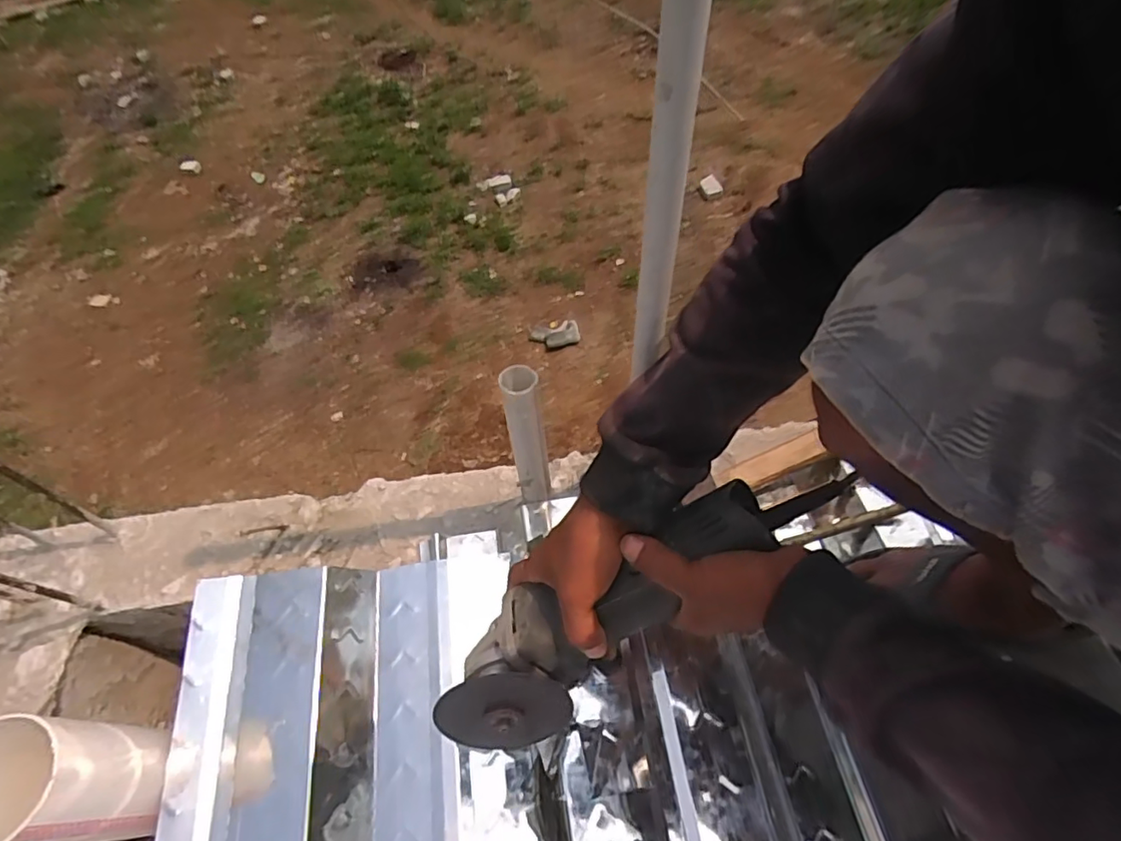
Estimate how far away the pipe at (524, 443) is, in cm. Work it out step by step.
Edge pixels: (516, 364), (533, 503)
Actual size ≈ 12.9 cm
Size in pixels = √((533 − 516)² + (503 − 364)²) = 140 px
Focal length ≈ 570 px
Depth = focal length × actual size / size in pixels = 570 × 12.9 / 140 = 52.5 cm
